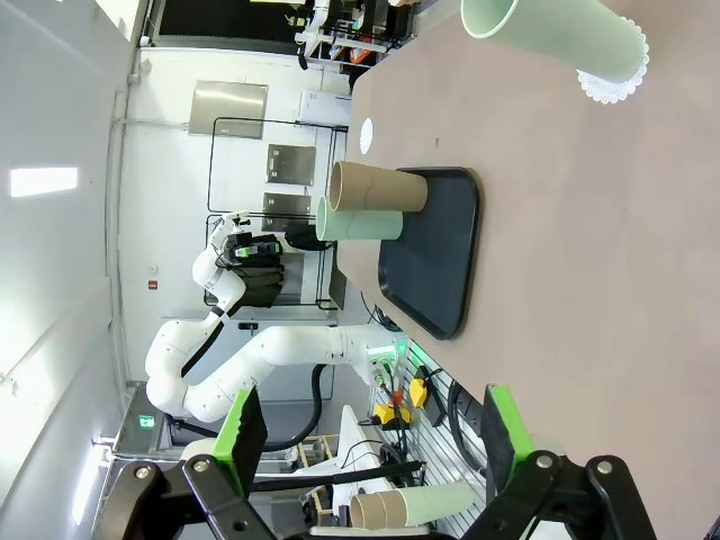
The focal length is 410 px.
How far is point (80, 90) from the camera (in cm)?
245.1
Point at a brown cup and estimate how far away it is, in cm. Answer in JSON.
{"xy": [358, 186], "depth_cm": 63.6}
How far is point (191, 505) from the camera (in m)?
0.091
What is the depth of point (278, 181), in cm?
426.5
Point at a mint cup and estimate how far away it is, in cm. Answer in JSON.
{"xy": [578, 33], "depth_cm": 24.2}
